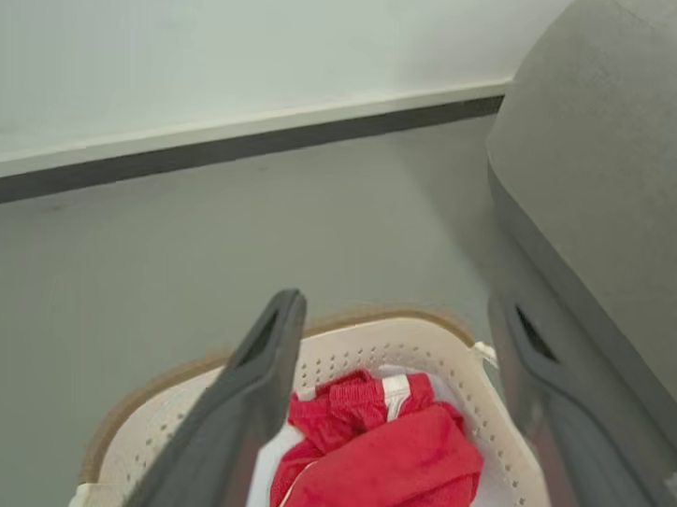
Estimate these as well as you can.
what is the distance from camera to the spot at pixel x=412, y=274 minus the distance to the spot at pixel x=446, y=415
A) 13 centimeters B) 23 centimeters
B) 23 centimeters
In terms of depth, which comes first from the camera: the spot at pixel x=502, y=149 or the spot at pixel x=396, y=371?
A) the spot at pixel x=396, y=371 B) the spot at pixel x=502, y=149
A) the spot at pixel x=396, y=371
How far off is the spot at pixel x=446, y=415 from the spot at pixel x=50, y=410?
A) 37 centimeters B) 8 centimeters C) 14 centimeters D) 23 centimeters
A) 37 centimeters
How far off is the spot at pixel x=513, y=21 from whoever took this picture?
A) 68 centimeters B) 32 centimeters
A) 68 centimeters
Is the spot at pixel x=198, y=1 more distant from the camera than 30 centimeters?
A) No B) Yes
B) Yes
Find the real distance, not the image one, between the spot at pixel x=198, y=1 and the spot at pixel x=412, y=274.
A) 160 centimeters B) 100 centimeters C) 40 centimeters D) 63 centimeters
C) 40 centimeters
